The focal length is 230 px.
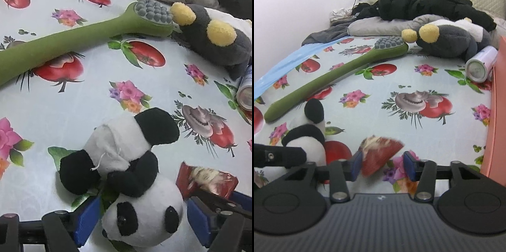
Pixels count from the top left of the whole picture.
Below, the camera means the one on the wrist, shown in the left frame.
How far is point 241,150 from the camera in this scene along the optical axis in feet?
1.105

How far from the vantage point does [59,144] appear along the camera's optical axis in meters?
0.206

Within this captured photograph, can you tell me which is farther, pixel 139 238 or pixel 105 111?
pixel 105 111

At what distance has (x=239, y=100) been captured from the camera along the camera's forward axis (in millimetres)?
439

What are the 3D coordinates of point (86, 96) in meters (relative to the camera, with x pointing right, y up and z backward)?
(-0.045, 0.033, -0.257)

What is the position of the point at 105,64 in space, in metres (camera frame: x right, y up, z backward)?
(-0.029, 0.085, -0.310)

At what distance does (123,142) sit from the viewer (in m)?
0.168

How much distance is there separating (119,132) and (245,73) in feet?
1.511

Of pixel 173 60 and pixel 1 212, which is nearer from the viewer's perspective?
pixel 1 212

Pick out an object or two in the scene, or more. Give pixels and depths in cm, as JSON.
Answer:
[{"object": "panda plush", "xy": [132, 176], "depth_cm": 15.0}, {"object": "flowered bedcover", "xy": [70, 102], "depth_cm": 24.1}]

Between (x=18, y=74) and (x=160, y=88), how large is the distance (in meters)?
0.198

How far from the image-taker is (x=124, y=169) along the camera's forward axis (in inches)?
6.28

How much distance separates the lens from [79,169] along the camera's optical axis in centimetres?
17.0

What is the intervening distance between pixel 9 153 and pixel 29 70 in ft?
0.353

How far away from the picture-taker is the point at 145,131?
0.179 metres

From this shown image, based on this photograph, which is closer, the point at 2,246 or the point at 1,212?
the point at 2,246

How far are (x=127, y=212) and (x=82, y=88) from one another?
16.3cm

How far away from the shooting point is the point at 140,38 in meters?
0.405
